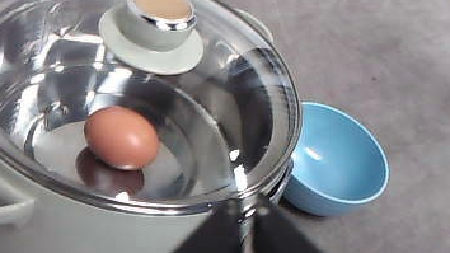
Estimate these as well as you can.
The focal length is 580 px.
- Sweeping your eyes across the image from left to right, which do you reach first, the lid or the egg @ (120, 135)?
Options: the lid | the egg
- the lid
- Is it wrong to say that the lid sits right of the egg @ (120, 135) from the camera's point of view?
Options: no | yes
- yes
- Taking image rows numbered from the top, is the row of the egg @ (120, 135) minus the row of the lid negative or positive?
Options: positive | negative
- positive
